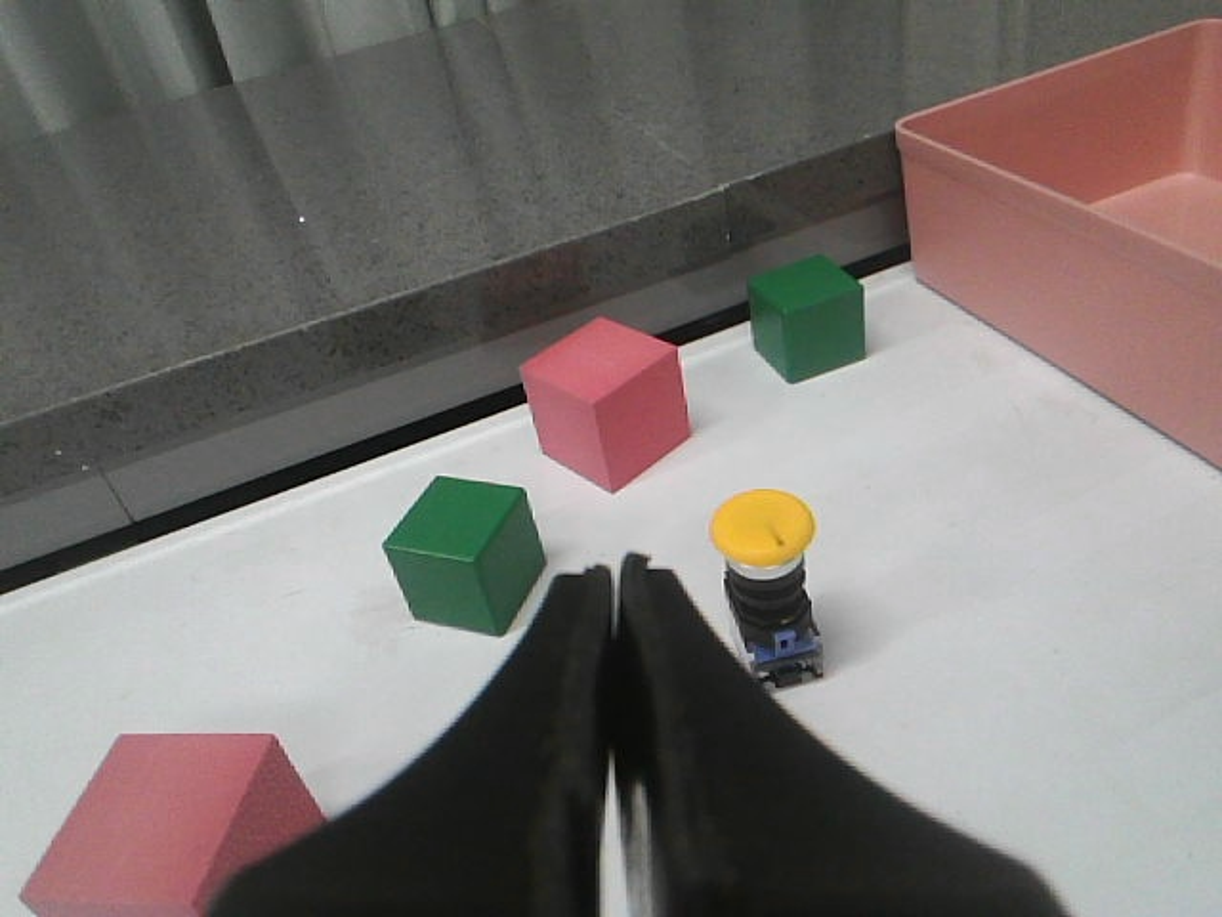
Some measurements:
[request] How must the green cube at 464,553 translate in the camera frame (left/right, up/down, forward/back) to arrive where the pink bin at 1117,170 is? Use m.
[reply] 0.391 to the right; 0.217 up; 0.219 forward
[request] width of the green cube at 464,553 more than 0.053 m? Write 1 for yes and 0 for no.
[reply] 1
